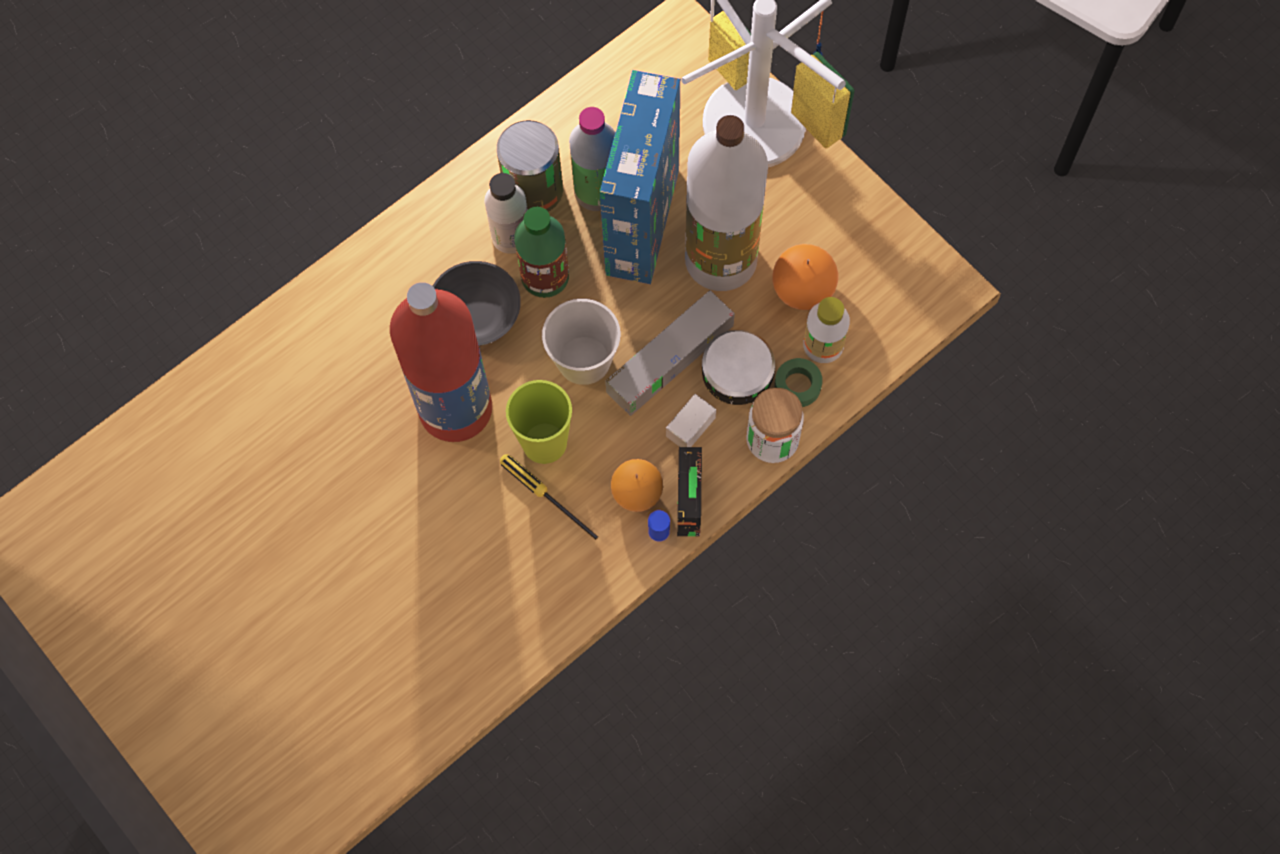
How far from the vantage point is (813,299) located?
2.065 m

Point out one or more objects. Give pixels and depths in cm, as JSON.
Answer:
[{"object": "cup", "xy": [540, 419], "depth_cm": 205.2}, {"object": "box", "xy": [641, 176], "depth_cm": 194.2}]

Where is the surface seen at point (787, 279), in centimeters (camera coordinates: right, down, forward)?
(17.3, -17.3, 206.0)

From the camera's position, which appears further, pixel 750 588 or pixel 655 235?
pixel 750 588

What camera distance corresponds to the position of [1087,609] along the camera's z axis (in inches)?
115.35

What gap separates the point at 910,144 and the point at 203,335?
4.360ft

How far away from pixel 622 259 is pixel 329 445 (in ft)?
1.338

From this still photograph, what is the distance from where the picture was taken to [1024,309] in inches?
123.01

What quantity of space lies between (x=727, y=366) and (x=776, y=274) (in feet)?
0.414

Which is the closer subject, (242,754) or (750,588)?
(242,754)

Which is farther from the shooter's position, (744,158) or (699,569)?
(699,569)

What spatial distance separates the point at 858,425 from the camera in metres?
3.050

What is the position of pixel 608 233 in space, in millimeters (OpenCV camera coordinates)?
(-36, -223, 2026)

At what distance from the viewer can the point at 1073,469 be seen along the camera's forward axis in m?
3.017

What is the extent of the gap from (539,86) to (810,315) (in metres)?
1.420

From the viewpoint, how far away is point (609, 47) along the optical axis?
2.248 meters

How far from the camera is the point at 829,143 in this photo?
205.3 centimetres

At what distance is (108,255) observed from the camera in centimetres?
318.4
